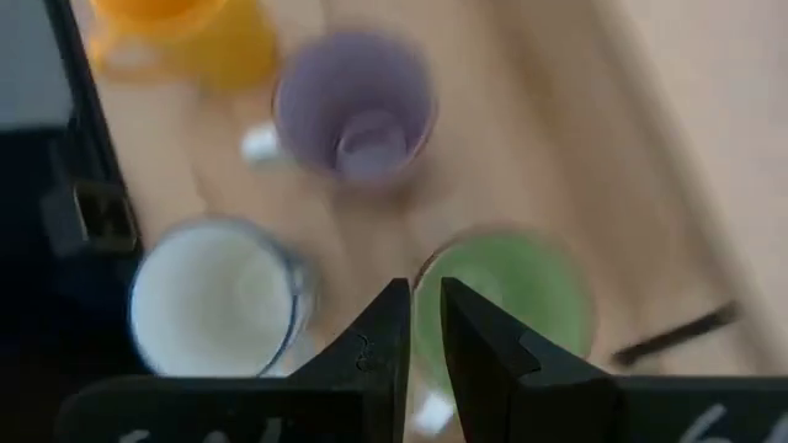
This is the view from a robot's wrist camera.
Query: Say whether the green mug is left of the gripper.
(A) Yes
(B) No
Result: (B) No
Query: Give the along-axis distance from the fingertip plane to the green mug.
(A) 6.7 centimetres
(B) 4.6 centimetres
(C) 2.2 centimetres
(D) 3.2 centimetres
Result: (A) 6.7 centimetres
